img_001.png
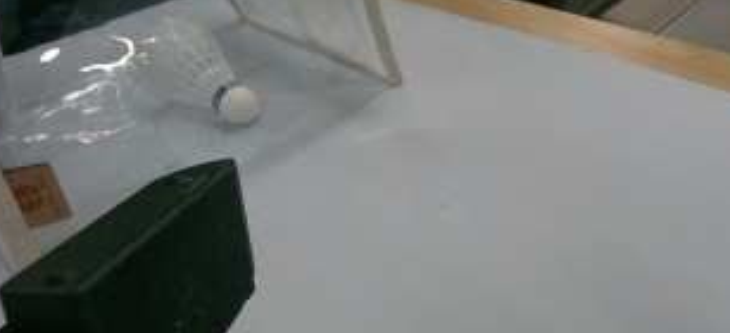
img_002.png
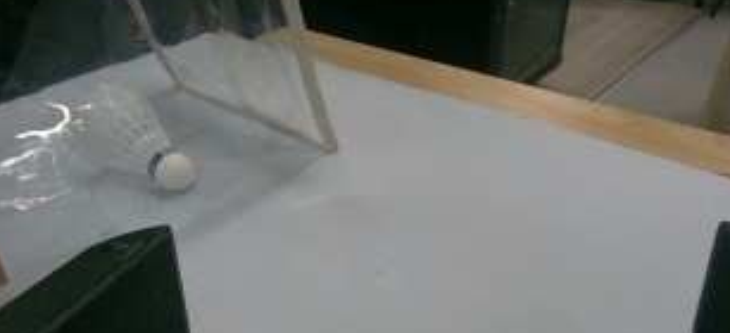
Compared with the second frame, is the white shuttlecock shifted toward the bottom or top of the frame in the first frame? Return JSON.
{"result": "top"}
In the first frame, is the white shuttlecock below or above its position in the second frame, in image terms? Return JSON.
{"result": "above"}
